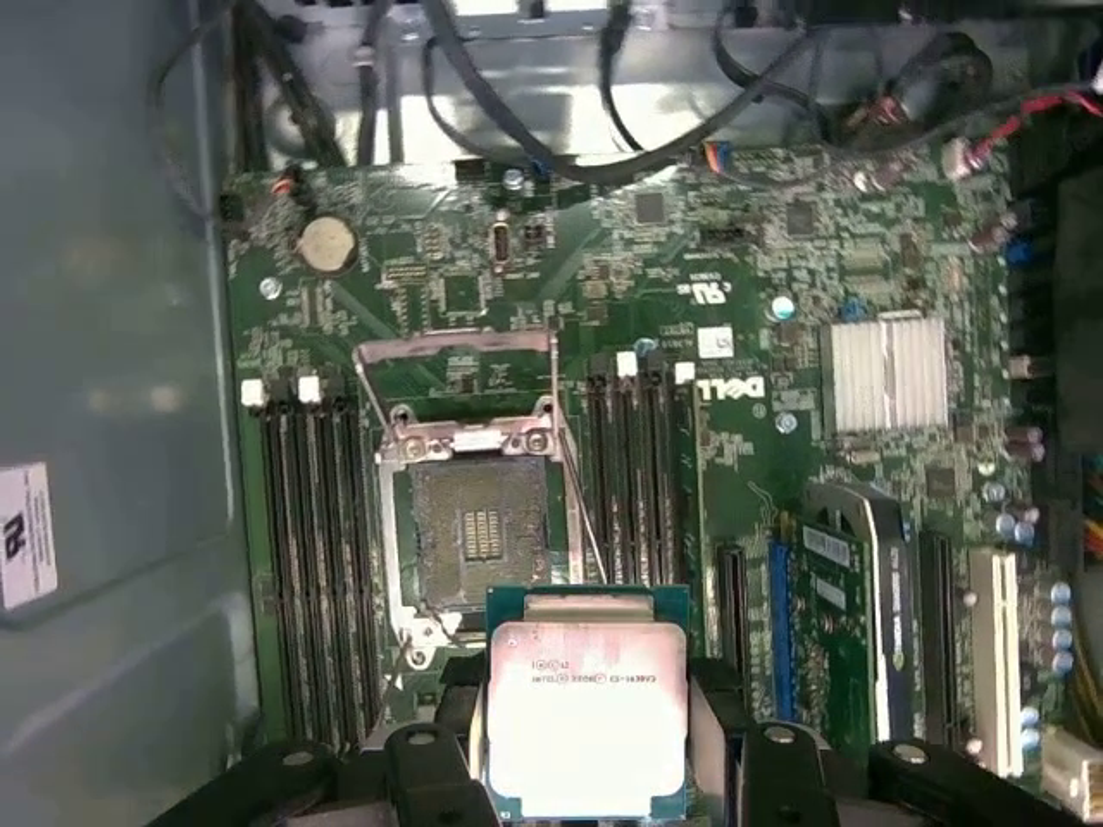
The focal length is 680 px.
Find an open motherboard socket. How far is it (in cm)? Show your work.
Pixel: (473, 534)
Edges: (379, 507), (567, 482)
Apparent size = √((567 - 379)² + (507 - 482)²) = 190 px
True size ≈ 7.3 cm
Depth = focal length × true size / apparent size = 680 × 7.3 / 190 = 26.1 cm
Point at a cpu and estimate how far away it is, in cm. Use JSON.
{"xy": [586, 696], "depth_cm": 14.2}
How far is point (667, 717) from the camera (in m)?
0.142
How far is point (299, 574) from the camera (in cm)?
26.3
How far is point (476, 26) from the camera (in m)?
0.185
